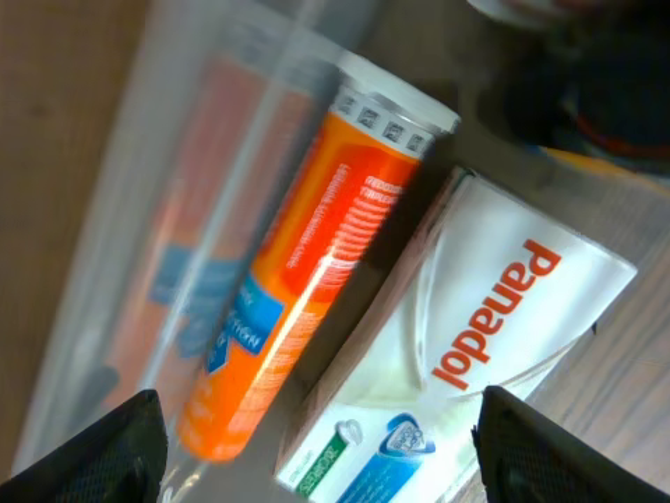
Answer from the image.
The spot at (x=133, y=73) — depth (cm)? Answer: 14.9
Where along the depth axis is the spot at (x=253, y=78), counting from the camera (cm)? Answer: 14.4
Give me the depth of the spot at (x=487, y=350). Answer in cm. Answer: 13.0
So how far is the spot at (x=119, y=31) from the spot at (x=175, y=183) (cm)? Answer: 5.2
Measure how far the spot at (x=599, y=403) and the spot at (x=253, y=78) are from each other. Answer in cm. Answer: 16.5
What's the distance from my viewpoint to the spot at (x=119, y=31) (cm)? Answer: 14.5
